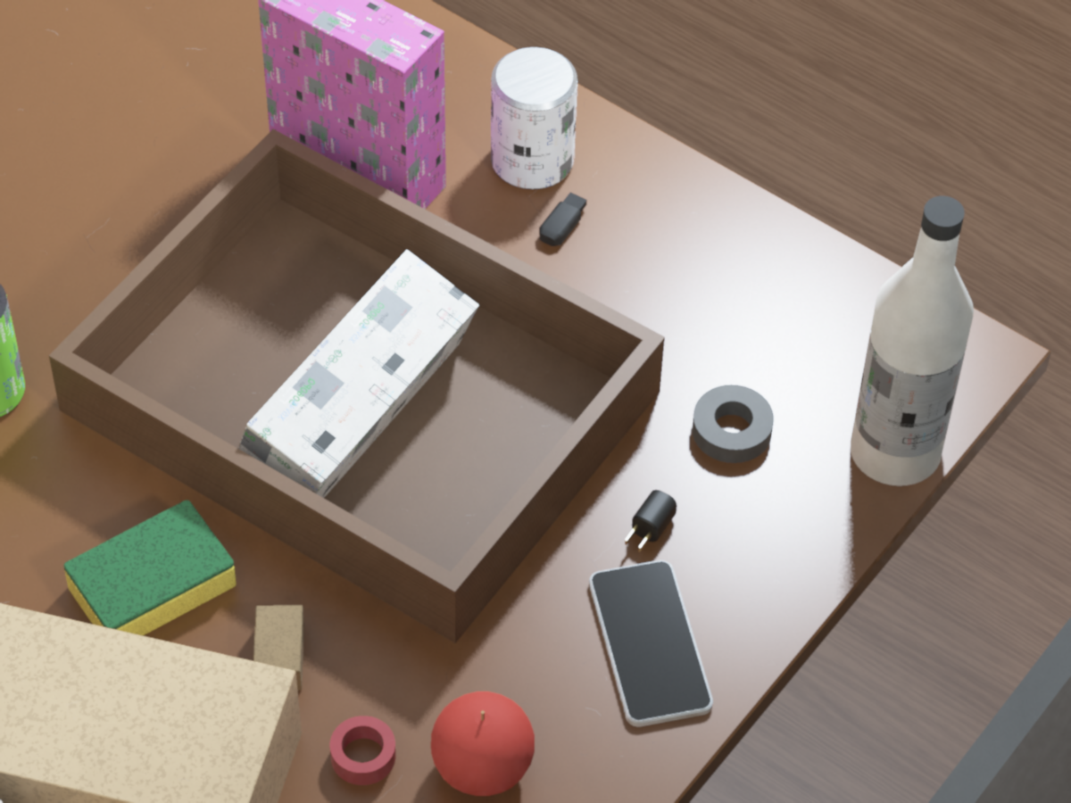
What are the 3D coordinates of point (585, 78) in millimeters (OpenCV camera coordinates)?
(65, -427, 3743)

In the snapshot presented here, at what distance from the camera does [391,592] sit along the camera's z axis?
87.80 inches

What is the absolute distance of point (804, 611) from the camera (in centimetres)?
225.0

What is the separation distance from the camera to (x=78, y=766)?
204.9cm

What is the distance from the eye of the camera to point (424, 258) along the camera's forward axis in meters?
2.42

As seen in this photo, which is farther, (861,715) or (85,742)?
(861,715)

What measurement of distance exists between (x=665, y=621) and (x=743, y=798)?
0.92 m

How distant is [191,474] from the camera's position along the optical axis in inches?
90.25

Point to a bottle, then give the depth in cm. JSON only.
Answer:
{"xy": [914, 356], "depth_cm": 218.7}

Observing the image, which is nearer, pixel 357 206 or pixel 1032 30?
pixel 357 206

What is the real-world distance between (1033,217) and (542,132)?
52.21 inches

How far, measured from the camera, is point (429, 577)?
2174 millimetres

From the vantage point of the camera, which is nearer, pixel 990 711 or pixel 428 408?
pixel 428 408

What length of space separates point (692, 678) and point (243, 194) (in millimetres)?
585

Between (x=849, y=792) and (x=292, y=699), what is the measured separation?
114.9 centimetres

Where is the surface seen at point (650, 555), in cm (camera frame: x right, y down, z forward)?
(9.2, 12.4, 227.9)

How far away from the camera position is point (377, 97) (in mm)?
2369

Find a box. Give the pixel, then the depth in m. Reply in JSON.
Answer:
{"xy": [280, 638], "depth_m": 2.193}

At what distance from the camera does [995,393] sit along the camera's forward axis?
2.38 m
